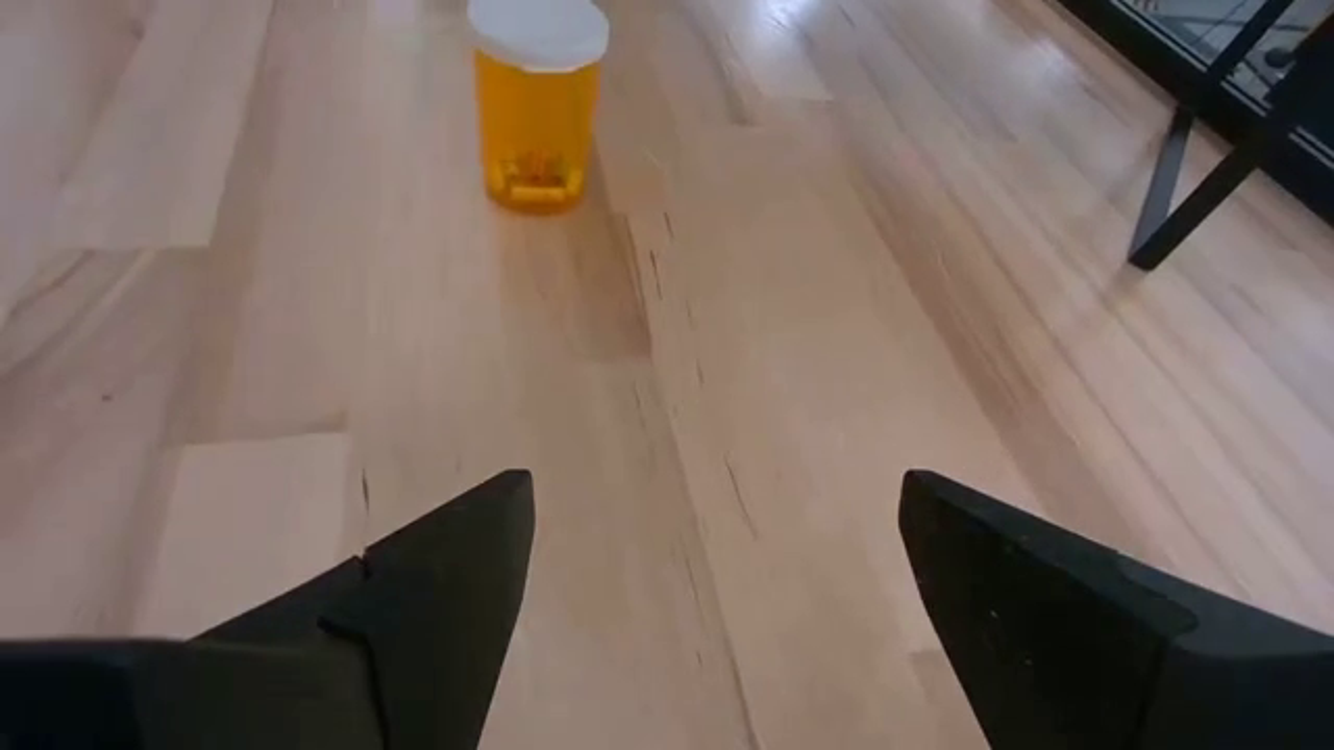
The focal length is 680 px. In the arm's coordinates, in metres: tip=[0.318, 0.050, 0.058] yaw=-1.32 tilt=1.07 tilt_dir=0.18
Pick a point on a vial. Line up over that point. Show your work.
Vial: pixel (538, 105)
Spot straight below the gripper: (661, 645)
Error right in the picture ≈ -0.049 m
Error up in the picture ≈ 0.152 m
Picture right, in the arm's axes = (cos(yaw), sin(yaw)) = (cos(-1.32), sin(-1.32)) = (0.248, -0.969)
Picture up, in the arm's axes = (-sin(yaw), cos(yaw)) = (0.969, 0.248)
Move = error right · picture right + error up · picture up = -0.049 · (0.248, -0.969) + 0.152 · (0.969, 0.248) = (0.135, 0.085) m
Target = tip + move = (0.318, 0.050) + (0.135, 0.085) = (0.453, 0.135) m
Length of the move = √(0.135² + 0.085²) = 0.160 m
Lined up to begin with (within 0.02 m)? 0.160 ≥ 0.02, so no
